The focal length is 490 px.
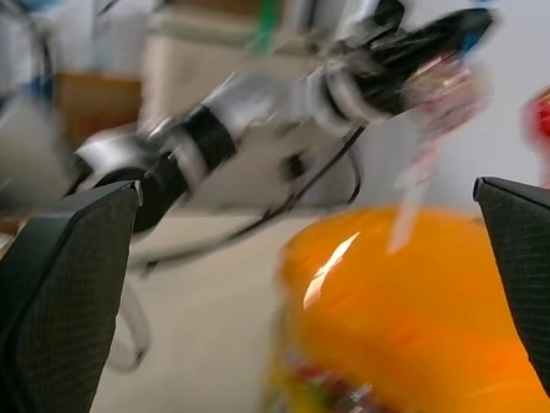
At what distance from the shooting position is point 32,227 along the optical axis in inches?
2.96

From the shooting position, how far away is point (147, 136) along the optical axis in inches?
14.36

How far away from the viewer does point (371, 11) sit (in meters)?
0.34

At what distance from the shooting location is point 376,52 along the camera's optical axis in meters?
0.33

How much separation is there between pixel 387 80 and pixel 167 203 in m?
0.18

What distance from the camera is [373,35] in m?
0.34

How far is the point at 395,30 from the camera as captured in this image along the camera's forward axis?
34.1cm

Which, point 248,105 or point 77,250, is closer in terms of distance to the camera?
point 77,250

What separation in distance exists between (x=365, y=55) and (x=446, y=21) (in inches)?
2.27

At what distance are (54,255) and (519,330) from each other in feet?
0.26

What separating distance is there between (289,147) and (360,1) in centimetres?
12.7

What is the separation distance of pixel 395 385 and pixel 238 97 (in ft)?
0.84

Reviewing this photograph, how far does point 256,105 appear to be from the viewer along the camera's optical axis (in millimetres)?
379

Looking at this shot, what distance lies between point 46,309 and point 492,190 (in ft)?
0.27

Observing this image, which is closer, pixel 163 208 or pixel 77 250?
pixel 77 250

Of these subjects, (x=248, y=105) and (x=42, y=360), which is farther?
(x=248, y=105)

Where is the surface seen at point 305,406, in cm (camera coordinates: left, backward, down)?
(-1.4, -22.4, 8.8)

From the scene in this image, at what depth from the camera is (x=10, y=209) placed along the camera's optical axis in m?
0.31

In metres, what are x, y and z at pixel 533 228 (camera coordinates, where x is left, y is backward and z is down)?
(-0.043, -0.081, 0.004)

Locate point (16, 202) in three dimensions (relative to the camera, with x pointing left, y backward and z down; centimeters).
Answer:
(16.2, -31.2, -0.3)

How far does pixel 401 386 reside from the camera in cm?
18.3
